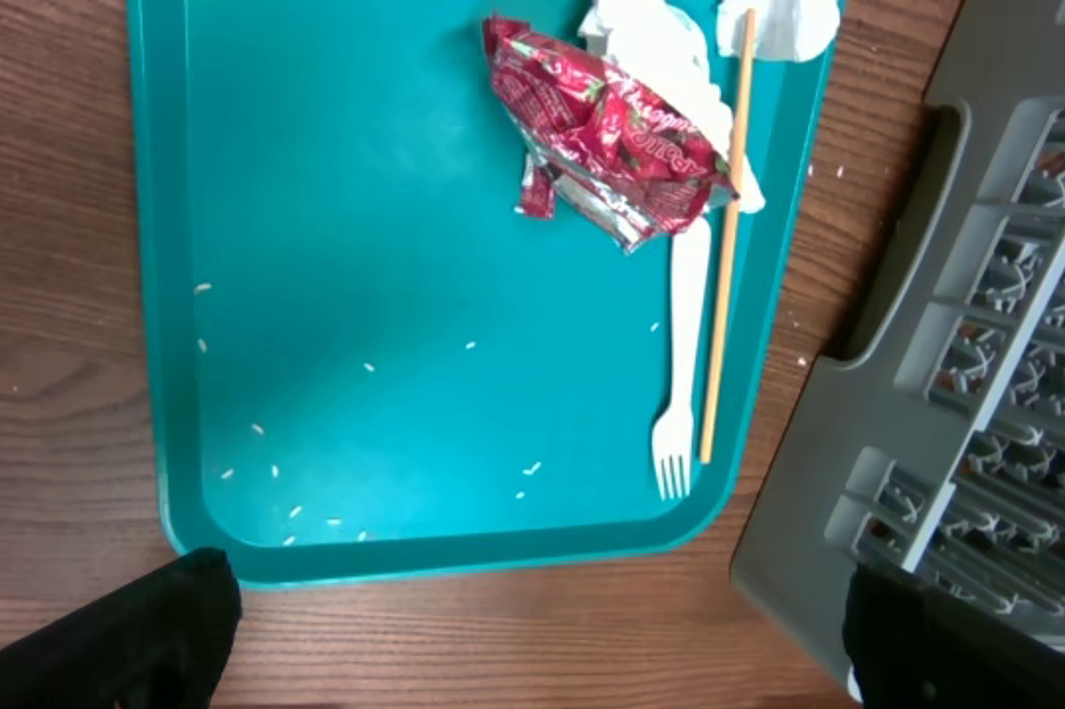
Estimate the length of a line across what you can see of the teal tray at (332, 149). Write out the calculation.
True span ≈ 30.0 cm
Opposite edges: (143, 293), (775, 293)
Span in pixels = 775 - 143 = 632 px
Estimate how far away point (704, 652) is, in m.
0.448
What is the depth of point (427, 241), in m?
0.293
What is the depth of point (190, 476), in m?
0.288
